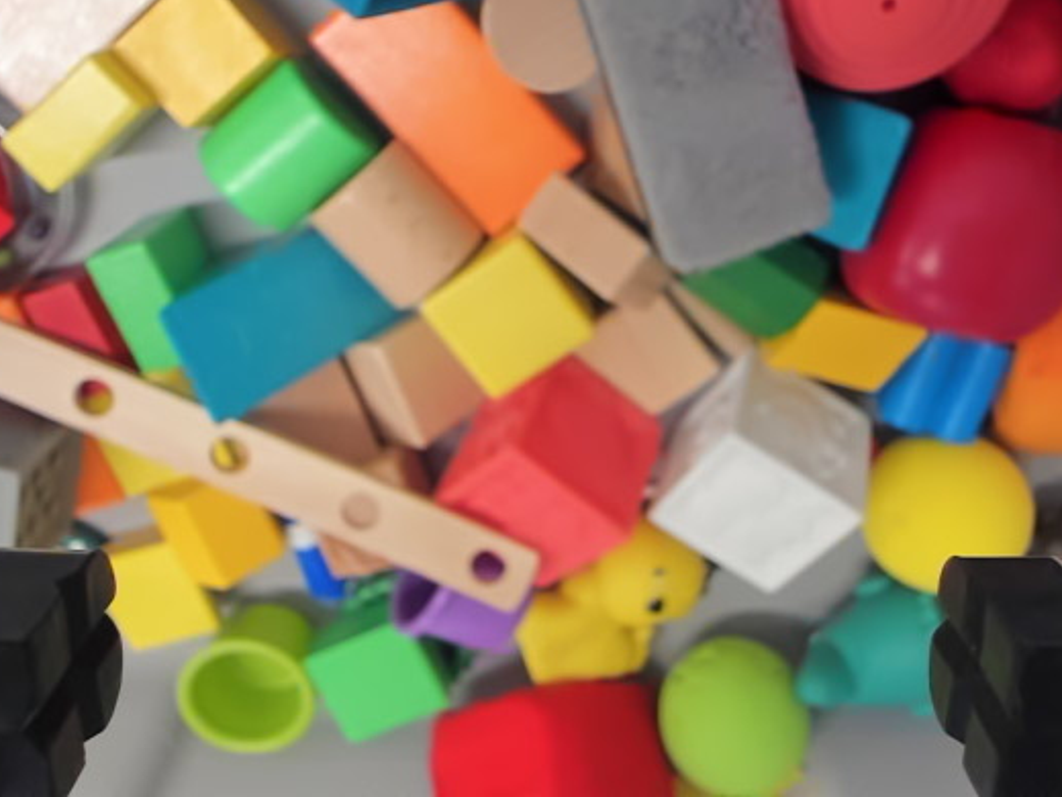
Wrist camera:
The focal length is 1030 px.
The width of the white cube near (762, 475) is 77 millimeters.
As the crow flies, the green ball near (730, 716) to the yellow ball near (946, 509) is 119 millimeters.
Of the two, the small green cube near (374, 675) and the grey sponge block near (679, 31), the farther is the small green cube.
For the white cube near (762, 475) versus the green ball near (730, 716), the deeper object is the green ball.
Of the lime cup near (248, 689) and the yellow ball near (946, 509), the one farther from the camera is the lime cup.
